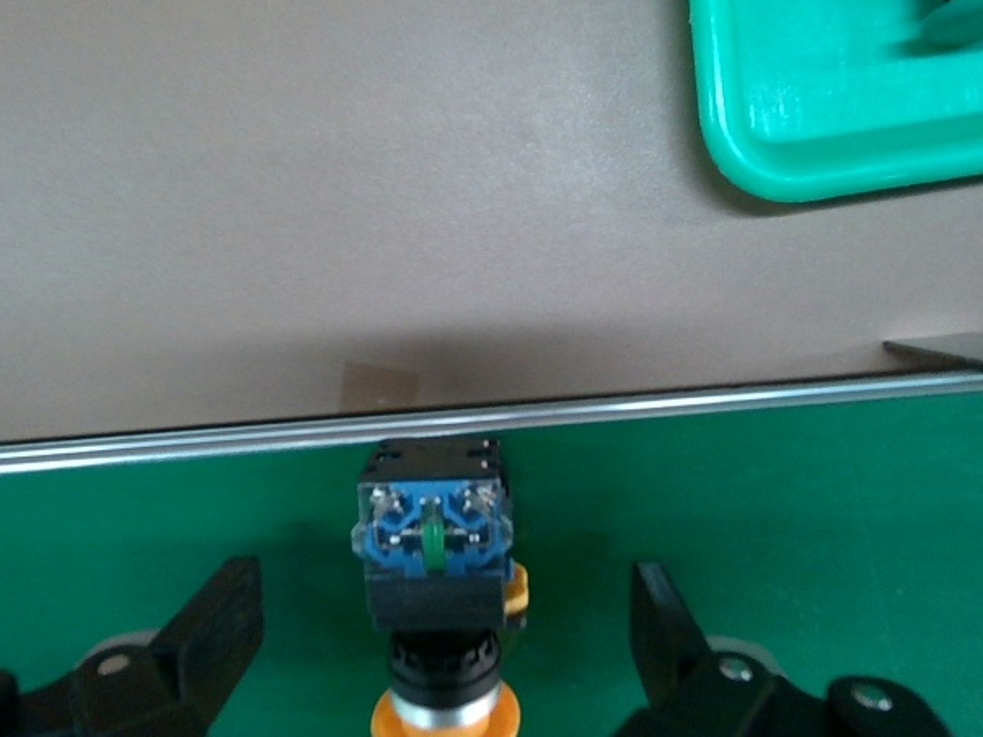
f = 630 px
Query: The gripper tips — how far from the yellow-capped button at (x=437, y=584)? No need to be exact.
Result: 26mm.
